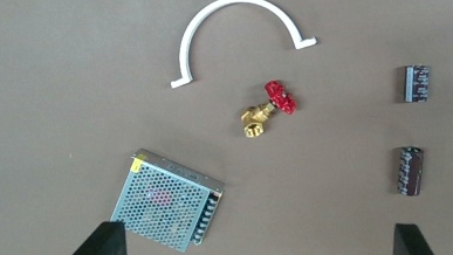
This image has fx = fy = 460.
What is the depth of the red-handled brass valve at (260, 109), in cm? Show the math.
Actual size ≈ 7.3 cm
Edge pixels: (242, 122), (287, 93)
Size in the image = √((287 − 242)² + (122 − 93)²) = 54 px
Distance = focal length × actual size / size in the image = 460 × 7.3 / 54 = 62.2 cm
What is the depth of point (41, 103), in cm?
63.0
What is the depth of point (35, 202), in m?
0.647
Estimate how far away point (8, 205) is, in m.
0.648
